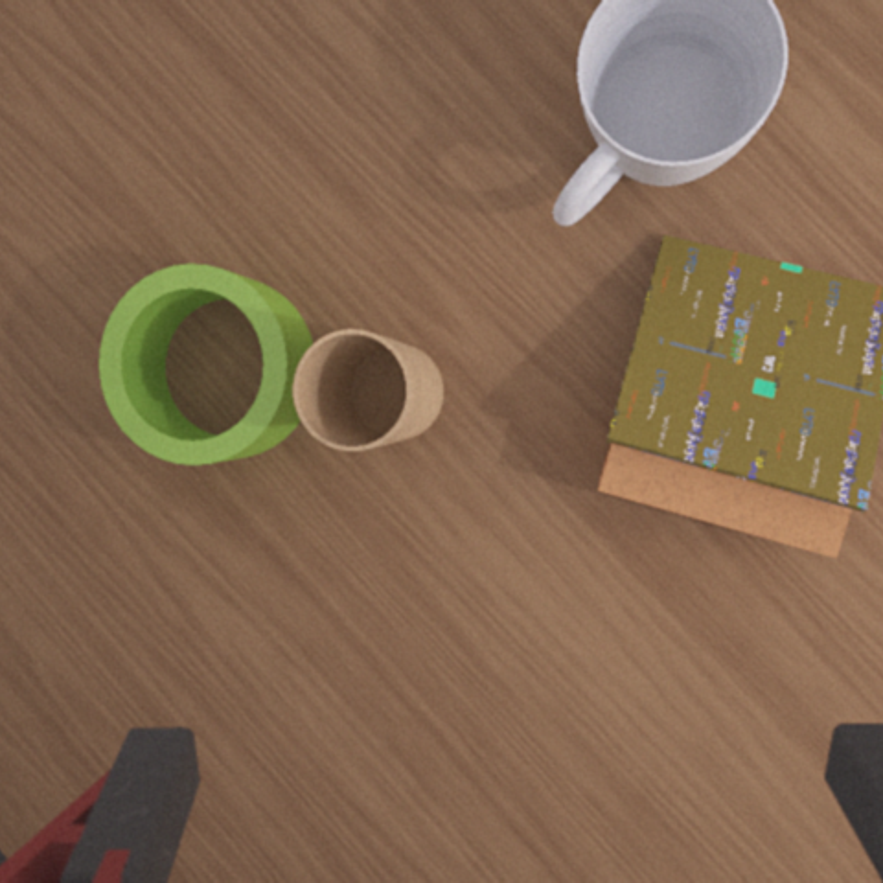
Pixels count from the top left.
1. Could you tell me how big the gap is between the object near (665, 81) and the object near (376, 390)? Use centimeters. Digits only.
9.0
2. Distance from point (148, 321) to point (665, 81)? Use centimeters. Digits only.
28.7
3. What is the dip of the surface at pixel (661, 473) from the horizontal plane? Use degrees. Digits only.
0
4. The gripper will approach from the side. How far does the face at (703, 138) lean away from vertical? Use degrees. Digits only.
90
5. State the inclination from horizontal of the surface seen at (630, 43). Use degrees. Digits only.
81
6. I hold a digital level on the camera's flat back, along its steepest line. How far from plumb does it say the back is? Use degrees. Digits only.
80
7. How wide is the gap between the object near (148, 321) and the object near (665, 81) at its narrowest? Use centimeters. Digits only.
14.1
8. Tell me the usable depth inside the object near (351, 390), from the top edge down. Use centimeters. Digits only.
8.7
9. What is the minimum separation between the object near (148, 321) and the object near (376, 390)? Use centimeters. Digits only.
1.9
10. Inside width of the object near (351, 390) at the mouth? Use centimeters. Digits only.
4.9
